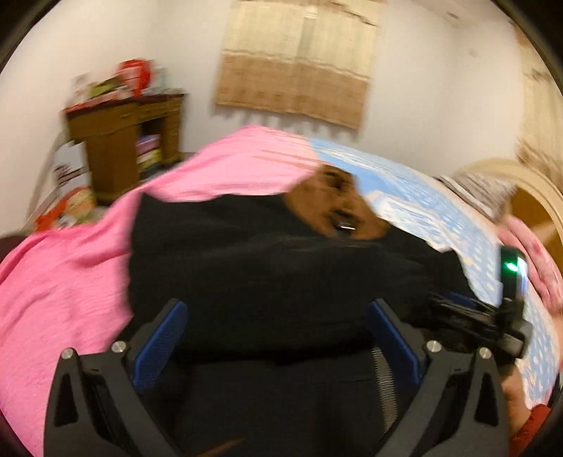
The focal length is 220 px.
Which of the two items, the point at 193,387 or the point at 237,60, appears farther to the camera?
the point at 237,60

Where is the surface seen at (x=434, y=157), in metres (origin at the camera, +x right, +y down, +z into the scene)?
(1.802, -0.933, 1.789)

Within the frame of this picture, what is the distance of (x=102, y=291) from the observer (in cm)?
17.2

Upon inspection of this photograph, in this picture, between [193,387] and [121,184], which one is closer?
[193,387]

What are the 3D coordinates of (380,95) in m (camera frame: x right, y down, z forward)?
(1.036, -1.412, 1.562)

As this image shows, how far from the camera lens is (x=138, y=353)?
60 mm

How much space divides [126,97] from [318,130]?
1.73 metres

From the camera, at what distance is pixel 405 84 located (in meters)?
1.44

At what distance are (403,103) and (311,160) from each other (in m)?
1.79

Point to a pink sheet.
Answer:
(59, 288)

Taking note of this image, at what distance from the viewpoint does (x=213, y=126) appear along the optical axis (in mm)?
1896

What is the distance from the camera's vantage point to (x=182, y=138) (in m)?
1.96

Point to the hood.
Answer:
(334, 207)

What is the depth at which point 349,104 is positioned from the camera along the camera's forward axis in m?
1.65

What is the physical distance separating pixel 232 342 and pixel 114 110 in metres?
1.51

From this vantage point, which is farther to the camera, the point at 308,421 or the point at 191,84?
the point at 191,84

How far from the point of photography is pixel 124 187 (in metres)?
1.23

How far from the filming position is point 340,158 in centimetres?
90.3

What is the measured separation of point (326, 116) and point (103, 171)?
1.92 m
